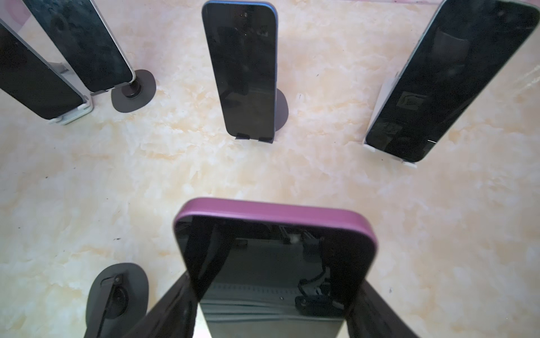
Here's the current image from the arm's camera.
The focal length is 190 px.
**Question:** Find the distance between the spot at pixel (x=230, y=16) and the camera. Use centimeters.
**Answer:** 16.9

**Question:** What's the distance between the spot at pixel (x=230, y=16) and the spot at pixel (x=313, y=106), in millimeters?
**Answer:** 169

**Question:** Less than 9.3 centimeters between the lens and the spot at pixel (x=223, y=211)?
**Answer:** yes

